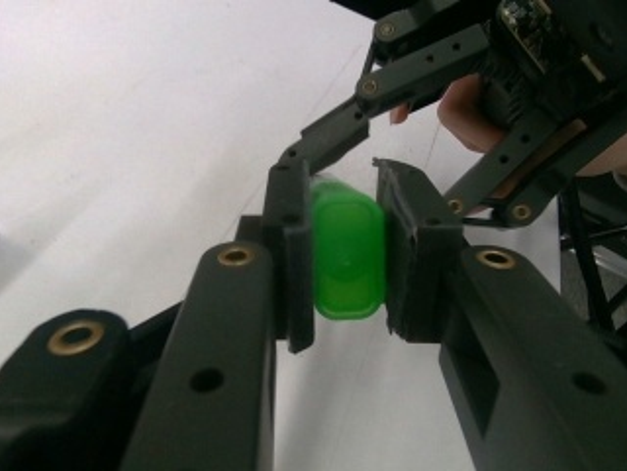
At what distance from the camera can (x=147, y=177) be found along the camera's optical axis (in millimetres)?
240

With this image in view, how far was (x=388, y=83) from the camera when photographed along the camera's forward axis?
0.155 meters

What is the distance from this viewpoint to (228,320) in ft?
0.211

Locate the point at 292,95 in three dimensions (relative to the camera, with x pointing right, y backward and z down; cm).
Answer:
(-1.6, -32.2, -10.6)

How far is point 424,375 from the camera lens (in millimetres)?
211

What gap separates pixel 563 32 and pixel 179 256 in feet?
0.616

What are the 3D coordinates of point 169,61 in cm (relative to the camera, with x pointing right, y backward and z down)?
(-10.4, -30.7, -12.6)

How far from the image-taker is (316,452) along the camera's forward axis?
177 millimetres

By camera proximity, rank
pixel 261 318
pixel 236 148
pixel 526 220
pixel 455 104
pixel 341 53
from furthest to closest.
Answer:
pixel 341 53
pixel 236 148
pixel 455 104
pixel 526 220
pixel 261 318

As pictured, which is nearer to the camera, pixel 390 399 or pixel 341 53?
pixel 390 399

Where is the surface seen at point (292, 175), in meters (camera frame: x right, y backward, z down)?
(-0.005, -0.108, -0.015)

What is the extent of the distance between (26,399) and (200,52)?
0.320m

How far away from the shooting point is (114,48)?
11.80 inches

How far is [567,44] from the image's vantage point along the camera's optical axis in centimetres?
14.6

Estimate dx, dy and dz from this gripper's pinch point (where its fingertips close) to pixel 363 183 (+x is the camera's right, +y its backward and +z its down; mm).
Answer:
(28, -175, -30)

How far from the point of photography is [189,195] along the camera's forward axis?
0.240 m

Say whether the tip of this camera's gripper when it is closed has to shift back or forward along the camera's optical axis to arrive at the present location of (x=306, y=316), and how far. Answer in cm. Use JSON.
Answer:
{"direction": "back", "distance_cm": 1.7}

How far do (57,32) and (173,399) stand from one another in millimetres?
333

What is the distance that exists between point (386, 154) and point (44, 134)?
21.7 centimetres

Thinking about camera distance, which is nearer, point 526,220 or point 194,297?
point 194,297

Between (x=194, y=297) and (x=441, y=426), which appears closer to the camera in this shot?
(x=194, y=297)

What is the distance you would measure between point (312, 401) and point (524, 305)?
0.141 metres

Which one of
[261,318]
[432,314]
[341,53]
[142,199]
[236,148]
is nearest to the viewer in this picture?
[261,318]

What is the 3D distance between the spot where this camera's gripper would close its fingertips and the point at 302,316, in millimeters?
29

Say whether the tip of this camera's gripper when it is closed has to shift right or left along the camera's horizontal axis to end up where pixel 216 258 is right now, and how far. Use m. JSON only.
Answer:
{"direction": "left", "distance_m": 0.023}

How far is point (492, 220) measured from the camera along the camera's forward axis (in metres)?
0.156

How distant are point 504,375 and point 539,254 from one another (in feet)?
0.845
